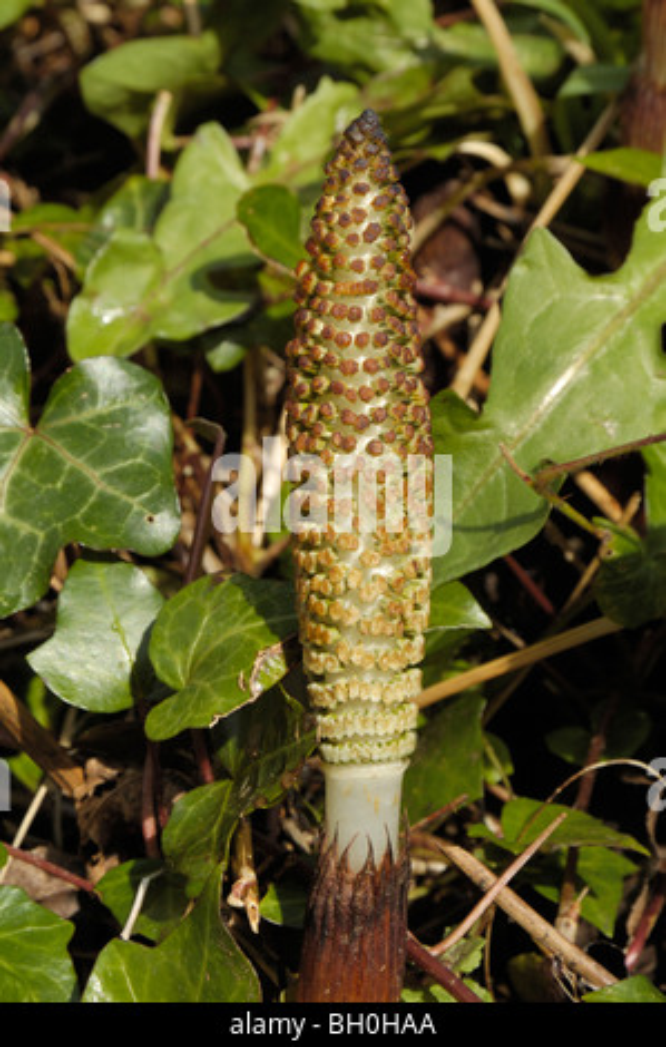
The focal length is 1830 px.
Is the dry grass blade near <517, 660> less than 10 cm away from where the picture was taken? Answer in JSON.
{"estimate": false}
